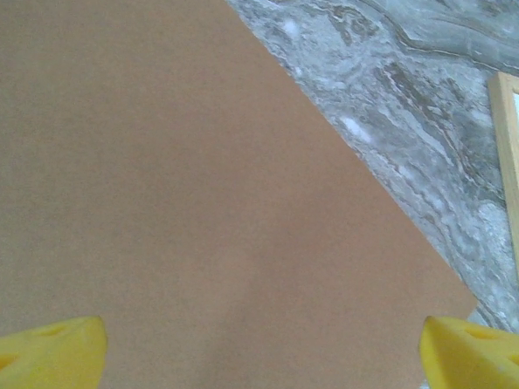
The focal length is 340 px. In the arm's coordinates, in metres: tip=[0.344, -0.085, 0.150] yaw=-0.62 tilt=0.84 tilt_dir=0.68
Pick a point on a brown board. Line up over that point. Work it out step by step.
Brown board: at (192, 173)
Going straight down, the gripper lands at: (201, 333)
Gap right in the picture: about -0.013 m
Gap up in the picture: about 0.108 m
Picture right, in the arm's axes = (cos(yaw), sin(yaw)) = (cos(-0.62), sin(-0.62)) = (0.814, -0.581)
Picture up, in the arm's axes = (-sin(yaw), cos(yaw)) = (0.581, 0.814)
Move = gap right * picture right + gap up * picture up = -0.013 * (0.814, -0.581) + 0.108 * (0.581, 0.814) = (0.052, 0.095) m
New position = tip + move = (0.344, -0.085) + (0.052, 0.095) = (0.396, 0.010) m
Distance to move = sqrt(0.052^2 + 0.095^2) = 0.108 m
Lined up to begin with (within 0.02 m)? 0.108 >= 0.02, so no
